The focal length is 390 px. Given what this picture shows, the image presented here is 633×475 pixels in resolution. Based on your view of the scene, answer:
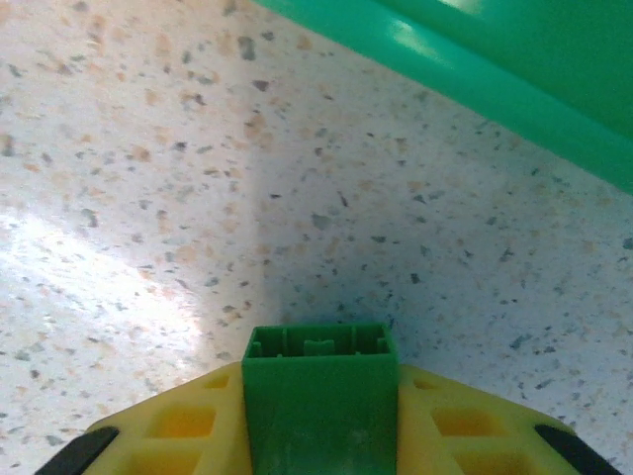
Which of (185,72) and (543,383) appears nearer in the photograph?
(185,72)

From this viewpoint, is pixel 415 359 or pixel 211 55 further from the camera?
pixel 415 359

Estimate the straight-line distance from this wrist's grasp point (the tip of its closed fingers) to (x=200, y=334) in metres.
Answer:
0.03

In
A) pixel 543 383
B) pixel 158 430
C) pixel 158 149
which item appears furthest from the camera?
pixel 543 383

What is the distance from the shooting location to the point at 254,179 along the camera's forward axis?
8.8cm

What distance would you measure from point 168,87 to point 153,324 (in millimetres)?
56

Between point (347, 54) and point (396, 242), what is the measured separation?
0.04m

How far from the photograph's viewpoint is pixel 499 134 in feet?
0.28

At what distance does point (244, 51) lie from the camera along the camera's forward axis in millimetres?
80

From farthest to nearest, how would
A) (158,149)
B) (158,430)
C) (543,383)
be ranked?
(543,383) → (158,149) → (158,430)

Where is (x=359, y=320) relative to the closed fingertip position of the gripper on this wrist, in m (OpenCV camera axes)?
(0.009, -0.015, 0.005)

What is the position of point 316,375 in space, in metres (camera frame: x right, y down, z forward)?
(0.000, 0.027, 0.078)

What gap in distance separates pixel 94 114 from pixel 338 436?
3.37 inches

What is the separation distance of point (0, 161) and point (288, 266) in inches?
2.66

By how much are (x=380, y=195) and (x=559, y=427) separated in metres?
0.06

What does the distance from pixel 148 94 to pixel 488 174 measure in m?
0.08

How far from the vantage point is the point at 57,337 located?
96 mm

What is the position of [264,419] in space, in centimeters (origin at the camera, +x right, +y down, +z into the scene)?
(-1.1, 3.6, 7.9)

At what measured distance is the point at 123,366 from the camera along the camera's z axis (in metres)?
0.10

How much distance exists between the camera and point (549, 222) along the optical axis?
93 millimetres

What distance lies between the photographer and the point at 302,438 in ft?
0.26

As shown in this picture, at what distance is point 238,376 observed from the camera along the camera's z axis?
3.23 inches

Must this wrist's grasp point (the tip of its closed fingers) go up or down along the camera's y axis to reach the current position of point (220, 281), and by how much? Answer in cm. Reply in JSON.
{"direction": "up", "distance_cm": 2.5}

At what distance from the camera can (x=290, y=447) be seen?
0.08 metres

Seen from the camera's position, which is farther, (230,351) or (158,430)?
(230,351)

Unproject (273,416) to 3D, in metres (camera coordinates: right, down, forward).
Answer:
(-0.009, 0.036, 0.079)

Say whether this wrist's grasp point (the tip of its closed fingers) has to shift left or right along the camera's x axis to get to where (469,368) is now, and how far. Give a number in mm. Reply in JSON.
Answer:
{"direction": "right", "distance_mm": 39}
